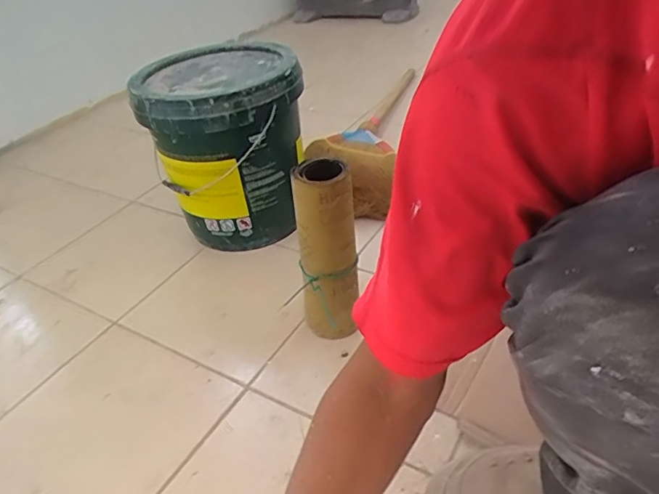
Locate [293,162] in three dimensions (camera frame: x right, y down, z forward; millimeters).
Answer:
(-68, -161, 954)

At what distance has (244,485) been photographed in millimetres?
625

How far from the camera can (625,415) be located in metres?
0.19

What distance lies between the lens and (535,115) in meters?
0.24

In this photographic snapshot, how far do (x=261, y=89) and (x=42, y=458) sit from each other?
2.061ft

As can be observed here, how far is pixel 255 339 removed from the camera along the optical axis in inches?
32.60

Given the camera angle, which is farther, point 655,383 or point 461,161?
point 461,161

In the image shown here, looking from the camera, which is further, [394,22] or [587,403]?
[394,22]

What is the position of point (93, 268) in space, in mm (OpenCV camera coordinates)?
(-498, 45, 1059)

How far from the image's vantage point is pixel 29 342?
889mm

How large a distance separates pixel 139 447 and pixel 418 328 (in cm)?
50.8

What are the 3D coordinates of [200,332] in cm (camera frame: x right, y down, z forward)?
(-22.0, 14.5, 85.4)

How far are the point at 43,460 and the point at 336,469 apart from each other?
0.51m

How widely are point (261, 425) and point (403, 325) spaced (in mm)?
418

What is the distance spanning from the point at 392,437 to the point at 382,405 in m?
0.03

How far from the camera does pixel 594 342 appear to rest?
18.6cm

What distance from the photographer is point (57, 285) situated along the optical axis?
1.01 metres

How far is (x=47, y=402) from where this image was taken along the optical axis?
30.68 inches

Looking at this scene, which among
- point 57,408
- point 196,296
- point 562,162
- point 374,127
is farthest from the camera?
point 374,127

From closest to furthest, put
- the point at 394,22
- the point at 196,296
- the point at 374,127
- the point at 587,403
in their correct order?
1. the point at 587,403
2. the point at 196,296
3. the point at 374,127
4. the point at 394,22

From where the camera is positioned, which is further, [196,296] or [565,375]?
[196,296]

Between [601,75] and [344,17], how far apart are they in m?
2.28

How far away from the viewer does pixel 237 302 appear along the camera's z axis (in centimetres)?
91.4
